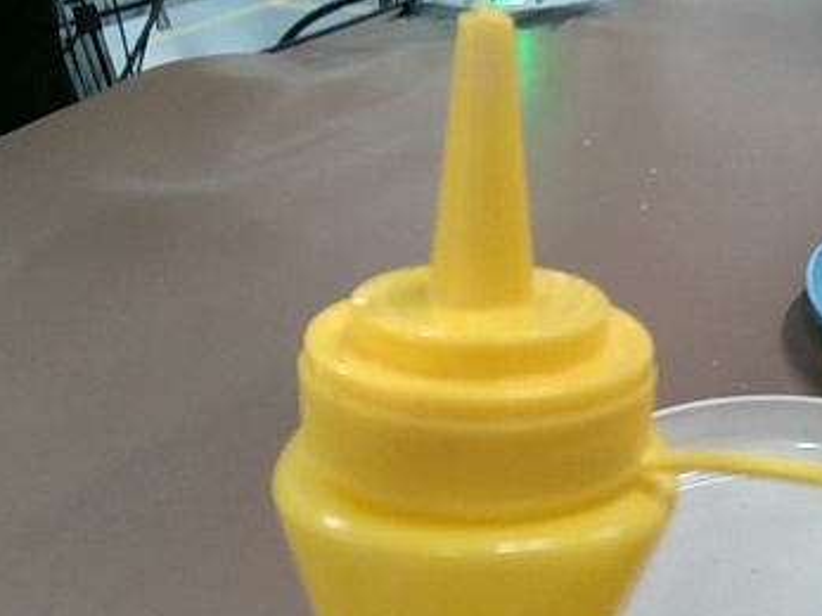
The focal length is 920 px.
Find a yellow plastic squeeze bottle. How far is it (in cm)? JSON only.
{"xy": [472, 503], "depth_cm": 8.7}
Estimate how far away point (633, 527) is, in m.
0.092
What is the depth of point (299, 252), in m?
0.561
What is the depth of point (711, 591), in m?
0.313
